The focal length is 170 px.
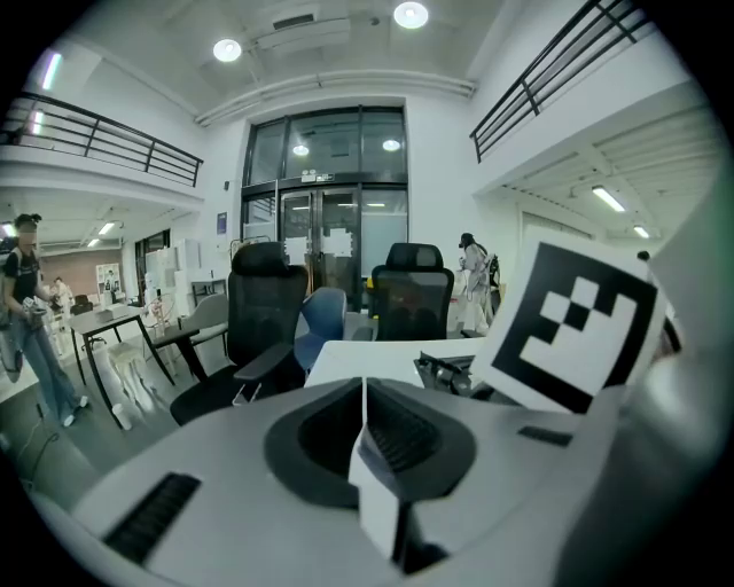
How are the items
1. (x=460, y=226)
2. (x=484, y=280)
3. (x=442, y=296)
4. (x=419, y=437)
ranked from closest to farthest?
(x=419, y=437) < (x=442, y=296) < (x=484, y=280) < (x=460, y=226)

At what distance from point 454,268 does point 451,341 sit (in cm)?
275.8

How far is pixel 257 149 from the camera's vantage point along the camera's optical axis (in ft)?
9.44

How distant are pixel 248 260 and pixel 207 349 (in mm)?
1854

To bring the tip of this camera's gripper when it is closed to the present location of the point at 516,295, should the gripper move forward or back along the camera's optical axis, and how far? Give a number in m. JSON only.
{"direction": "back", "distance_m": 0.061}

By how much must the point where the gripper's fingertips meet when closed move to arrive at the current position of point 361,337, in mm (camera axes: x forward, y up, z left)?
(634, -139, 20)

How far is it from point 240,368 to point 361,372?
848 millimetres

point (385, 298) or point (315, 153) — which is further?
point (315, 153)

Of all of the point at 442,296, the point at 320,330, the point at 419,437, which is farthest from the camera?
the point at 320,330

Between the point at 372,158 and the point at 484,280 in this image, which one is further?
the point at 372,158

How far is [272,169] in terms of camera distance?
2.96 m

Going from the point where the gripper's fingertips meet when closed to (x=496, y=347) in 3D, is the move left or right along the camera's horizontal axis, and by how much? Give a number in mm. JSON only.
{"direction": "right", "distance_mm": 40}

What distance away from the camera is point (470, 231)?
9.125 ft

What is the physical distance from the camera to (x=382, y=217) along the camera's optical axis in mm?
3088

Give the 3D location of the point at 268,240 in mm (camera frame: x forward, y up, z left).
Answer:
(3013, 1038, 1843)

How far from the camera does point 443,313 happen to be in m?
1.01

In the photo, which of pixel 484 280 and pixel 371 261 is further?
pixel 371 261

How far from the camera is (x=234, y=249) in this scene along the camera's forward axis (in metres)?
2.96

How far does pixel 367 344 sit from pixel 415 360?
26.2cm

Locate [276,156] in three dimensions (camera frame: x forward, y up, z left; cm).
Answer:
(290.0, 295.7, 188.0)

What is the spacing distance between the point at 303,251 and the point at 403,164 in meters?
2.60

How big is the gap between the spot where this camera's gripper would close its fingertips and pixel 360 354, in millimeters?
412

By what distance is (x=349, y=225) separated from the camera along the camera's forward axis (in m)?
3.11

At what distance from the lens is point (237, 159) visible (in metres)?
2.60

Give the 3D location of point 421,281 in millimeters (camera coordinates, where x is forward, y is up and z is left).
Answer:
(1019, 76, -345)

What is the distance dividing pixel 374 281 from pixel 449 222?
255.4 centimetres

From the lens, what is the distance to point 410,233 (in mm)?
2933
